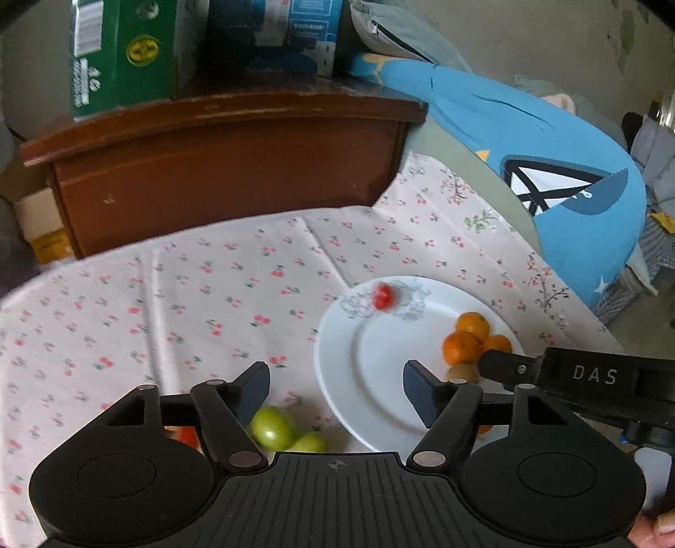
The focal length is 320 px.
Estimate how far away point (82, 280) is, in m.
0.28
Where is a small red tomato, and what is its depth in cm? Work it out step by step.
Pixel: (383, 295)
Endpoints: (384, 282), (384, 310)
Span in the image = 310 - 282 = 28 px
True span ≈ 2.9 cm
Distance = focal length × true span / span in the image = 320 × 2.9 / 28 = 33.1 cm
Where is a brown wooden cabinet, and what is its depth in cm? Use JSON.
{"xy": [228, 169], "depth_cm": 33.1}
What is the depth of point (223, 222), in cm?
37.4
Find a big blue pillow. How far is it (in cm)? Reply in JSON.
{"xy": [549, 169], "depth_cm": 24.2}
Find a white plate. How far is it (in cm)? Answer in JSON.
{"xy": [380, 358], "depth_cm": 27.0}
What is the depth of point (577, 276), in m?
0.24
